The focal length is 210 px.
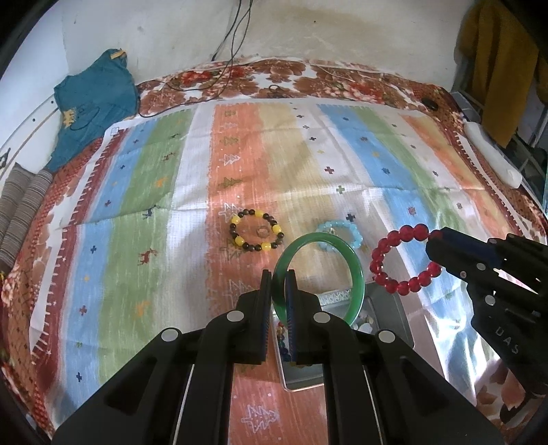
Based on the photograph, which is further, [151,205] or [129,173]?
[129,173]

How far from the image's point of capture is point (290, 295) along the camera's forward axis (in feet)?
0.308

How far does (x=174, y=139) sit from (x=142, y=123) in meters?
0.222

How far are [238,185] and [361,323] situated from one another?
0.294 metres

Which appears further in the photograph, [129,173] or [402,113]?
[402,113]

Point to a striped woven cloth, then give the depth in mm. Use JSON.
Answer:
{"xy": [191, 192], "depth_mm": 348}

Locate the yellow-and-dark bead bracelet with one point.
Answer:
(257, 233)

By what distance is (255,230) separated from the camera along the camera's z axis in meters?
0.316

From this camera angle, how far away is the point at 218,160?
0.398 meters

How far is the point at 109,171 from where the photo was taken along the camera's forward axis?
38.5cm

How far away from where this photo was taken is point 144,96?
1.905 ft

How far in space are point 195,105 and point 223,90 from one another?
0.427 ft

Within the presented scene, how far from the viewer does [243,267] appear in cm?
27.9

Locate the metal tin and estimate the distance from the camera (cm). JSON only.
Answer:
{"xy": [394, 307], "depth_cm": 19.9}

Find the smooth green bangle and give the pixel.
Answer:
(357, 270)

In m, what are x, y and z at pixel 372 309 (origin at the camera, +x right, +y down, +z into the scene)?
(0.125, 0.110, 0.242)

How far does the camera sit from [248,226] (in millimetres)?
320

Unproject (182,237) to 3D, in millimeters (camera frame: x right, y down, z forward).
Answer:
(-145, 17, 296)

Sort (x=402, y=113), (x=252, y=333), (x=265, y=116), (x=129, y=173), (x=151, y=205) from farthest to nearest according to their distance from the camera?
(x=402, y=113) > (x=265, y=116) > (x=129, y=173) > (x=151, y=205) > (x=252, y=333)

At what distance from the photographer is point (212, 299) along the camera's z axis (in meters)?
0.245

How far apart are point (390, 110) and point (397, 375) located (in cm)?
85.4
